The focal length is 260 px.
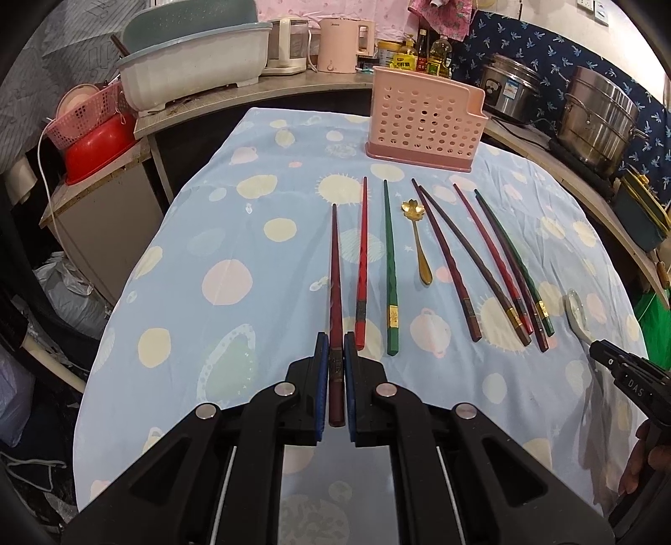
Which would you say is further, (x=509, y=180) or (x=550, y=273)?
(x=509, y=180)

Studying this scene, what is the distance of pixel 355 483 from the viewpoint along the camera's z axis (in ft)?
0.38

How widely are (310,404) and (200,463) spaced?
0.127 feet

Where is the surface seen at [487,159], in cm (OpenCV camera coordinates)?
(30.1, -22.4, 41.1)

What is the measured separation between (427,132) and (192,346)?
398 mm

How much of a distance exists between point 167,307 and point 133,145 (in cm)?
61.5

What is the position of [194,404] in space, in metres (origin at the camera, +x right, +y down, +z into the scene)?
(-0.095, 0.089, 0.138)

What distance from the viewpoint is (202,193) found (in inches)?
11.44

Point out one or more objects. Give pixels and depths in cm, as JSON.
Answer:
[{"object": "table", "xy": [189, 294], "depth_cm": 19.6}, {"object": "dark red chopstick", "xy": [334, 277], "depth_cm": 21.7}, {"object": "pink holder", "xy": [424, 122], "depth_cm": 32.2}, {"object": "gold spoon", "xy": [417, 239], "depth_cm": 26.1}]

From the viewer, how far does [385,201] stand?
0.30 metres

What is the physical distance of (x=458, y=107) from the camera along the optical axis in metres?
0.29

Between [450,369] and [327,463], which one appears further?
[450,369]

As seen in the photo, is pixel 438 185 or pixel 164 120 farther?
pixel 164 120

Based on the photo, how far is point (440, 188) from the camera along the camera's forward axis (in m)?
0.33

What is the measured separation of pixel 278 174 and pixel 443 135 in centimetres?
25.6

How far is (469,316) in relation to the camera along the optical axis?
7.77 inches

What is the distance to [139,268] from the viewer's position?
0.690 ft

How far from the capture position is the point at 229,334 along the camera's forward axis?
6.96 inches
